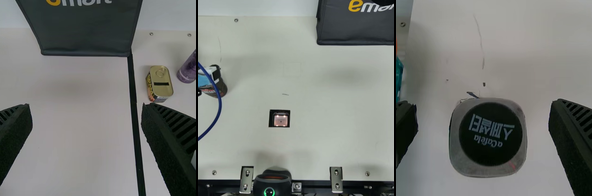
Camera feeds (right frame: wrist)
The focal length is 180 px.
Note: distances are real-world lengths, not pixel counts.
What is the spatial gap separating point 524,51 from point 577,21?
0.119 meters

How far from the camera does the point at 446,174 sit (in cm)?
25.9

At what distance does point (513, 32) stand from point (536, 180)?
23.7 cm

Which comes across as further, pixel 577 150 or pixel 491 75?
pixel 491 75

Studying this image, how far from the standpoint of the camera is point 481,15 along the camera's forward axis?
317 millimetres

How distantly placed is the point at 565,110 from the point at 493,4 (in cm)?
28.5

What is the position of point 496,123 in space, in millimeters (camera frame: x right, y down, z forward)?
(2, 15, 113)

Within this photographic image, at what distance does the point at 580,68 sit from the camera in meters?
0.308

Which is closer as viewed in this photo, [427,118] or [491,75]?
[427,118]

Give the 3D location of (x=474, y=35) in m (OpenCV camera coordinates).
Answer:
(-0.034, -0.107, 0.308)

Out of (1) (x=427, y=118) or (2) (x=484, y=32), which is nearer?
(1) (x=427, y=118)

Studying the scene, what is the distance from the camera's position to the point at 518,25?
0.318 metres

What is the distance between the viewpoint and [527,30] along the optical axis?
31.7 centimetres

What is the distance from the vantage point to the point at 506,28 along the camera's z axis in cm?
31.5

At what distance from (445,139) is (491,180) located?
0.087 metres

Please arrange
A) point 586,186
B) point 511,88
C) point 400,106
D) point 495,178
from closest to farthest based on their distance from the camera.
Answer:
point 586,186, point 400,106, point 495,178, point 511,88

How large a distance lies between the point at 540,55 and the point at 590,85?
0.095 meters

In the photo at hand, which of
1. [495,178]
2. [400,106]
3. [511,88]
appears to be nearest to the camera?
[400,106]

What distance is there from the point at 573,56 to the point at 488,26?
15.6 centimetres

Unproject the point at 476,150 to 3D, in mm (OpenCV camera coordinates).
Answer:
(-11, 31, 110)

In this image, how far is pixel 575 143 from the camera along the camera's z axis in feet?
0.263

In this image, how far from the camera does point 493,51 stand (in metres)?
0.304

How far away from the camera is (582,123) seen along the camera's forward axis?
0.091 metres
